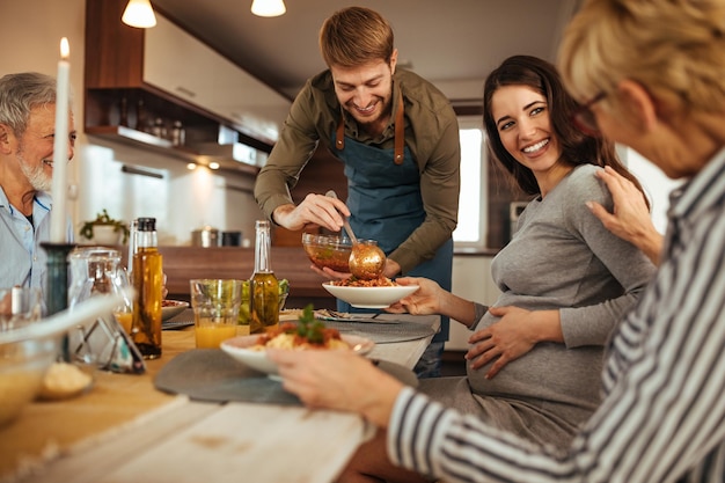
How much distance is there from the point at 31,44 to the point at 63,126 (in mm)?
3305

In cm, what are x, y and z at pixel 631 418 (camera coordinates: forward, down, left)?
(67, 18, -27)

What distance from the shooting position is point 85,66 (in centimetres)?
427

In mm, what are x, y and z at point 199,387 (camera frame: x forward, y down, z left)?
(939, 202, 225)

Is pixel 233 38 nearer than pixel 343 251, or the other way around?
pixel 343 251

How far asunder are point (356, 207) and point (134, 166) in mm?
2828

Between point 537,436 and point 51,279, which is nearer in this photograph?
point 51,279

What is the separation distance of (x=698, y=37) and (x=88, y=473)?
0.75 metres

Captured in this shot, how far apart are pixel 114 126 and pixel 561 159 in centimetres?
331

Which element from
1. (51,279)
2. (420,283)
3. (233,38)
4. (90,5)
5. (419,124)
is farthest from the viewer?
(233,38)

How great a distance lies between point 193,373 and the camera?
1.02 m

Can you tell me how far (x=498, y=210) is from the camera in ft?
23.0

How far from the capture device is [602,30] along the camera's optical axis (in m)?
0.79

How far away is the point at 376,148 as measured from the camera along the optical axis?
236cm

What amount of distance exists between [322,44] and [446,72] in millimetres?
4604

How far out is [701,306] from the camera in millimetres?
657

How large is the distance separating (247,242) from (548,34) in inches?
125

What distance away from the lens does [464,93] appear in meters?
6.76

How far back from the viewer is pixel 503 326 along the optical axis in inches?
56.5

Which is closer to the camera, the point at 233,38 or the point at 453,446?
the point at 453,446

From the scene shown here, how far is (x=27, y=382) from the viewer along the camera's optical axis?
28.5 inches

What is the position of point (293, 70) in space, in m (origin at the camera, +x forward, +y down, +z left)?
(6.41, -1.62, 0.65)

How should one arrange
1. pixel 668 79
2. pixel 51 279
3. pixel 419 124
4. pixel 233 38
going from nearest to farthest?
pixel 668 79
pixel 51 279
pixel 419 124
pixel 233 38
